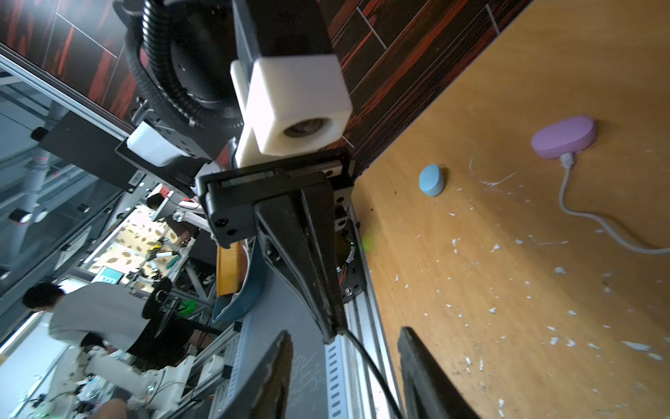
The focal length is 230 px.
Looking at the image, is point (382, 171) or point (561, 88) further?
point (382, 171)

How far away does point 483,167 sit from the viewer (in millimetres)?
387

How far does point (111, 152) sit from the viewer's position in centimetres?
72.1

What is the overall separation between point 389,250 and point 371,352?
6.45 inches

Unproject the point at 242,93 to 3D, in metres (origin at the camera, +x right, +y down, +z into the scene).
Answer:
(-0.044, -0.049, 0.107)

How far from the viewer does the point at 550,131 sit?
307 millimetres

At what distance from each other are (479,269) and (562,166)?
160 mm

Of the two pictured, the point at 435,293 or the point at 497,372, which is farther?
the point at 435,293

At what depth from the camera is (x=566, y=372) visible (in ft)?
0.69

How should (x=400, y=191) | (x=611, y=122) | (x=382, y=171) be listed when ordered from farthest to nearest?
(x=382, y=171)
(x=400, y=191)
(x=611, y=122)

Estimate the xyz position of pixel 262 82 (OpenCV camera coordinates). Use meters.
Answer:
(-0.026, -0.040, 0.079)

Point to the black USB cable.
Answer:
(376, 373)

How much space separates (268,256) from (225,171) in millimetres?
58

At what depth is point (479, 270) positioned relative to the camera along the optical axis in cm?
30.9

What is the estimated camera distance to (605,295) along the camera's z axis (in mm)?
216

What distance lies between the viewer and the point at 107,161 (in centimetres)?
72.9

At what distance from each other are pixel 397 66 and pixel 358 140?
0.686 feet

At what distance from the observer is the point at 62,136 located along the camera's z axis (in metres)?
0.67
